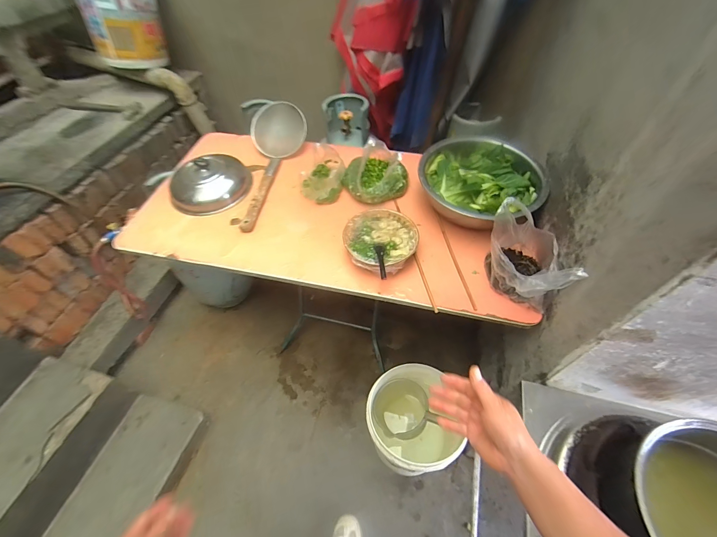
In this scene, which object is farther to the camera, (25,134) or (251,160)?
(25,134)

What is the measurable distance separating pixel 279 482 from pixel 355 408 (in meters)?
0.385

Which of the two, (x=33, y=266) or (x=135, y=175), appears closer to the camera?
(x=33, y=266)

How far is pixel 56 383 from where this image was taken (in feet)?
3.795

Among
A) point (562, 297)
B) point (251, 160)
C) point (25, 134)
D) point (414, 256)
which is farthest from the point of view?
point (25, 134)

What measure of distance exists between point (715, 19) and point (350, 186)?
29.32 inches

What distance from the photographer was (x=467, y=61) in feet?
3.512

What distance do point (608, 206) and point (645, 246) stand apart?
0.148 meters

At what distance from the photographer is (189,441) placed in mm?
1190

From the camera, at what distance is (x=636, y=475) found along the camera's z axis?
0.461 m

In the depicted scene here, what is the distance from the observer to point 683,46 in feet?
1.558

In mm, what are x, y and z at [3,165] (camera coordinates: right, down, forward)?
(-1275, -369, 1141)

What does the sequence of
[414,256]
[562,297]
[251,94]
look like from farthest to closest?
[251,94] → [414,256] → [562,297]

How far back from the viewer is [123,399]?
1202 millimetres

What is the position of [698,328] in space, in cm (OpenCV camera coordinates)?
(48.4, 8.5, 45.3)

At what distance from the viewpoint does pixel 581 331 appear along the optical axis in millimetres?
599

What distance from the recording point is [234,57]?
59.94 inches

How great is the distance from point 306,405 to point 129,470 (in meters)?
0.633

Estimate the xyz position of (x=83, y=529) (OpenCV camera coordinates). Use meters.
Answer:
(-0.876, 0.833, 1.014)

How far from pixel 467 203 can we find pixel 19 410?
1599 mm

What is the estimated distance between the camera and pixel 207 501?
1130 mm

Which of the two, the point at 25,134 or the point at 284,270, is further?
the point at 25,134

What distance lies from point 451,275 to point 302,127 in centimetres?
71.8
